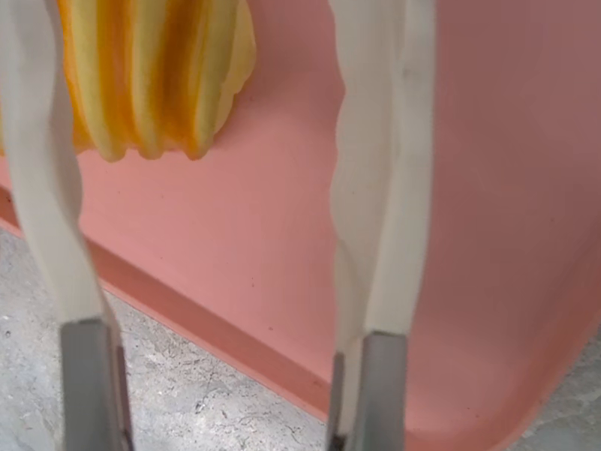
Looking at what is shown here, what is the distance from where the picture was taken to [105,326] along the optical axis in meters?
0.070

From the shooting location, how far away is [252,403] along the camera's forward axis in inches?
7.16

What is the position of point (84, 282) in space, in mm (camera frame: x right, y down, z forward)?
(-33, 8, 72)

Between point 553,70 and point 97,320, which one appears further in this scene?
point 553,70

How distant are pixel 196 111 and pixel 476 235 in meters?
0.100

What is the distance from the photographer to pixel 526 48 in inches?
7.08

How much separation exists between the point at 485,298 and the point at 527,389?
0.031 meters

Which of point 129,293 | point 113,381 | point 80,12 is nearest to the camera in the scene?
point 113,381

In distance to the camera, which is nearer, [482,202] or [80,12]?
[80,12]

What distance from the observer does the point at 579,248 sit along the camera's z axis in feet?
0.596

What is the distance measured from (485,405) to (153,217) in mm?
133

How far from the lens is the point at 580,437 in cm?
18.6

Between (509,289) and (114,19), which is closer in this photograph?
(114,19)

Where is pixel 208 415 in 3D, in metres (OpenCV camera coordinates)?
(-0.035, 0.068, 0.182)

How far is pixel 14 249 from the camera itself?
17.9cm

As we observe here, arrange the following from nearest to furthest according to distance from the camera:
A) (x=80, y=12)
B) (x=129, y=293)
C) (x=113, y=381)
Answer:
(x=113, y=381)
(x=80, y=12)
(x=129, y=293)

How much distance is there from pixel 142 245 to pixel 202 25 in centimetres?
7.2

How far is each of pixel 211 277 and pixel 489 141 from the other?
101 millimetres

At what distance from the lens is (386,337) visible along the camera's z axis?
0.251ft

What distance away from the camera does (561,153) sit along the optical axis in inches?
7.12

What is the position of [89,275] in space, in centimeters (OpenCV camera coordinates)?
(-3.2, 0.7, 7.3)

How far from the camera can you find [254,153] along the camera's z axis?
0.177 metres

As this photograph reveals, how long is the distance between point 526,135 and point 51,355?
0.182 meters
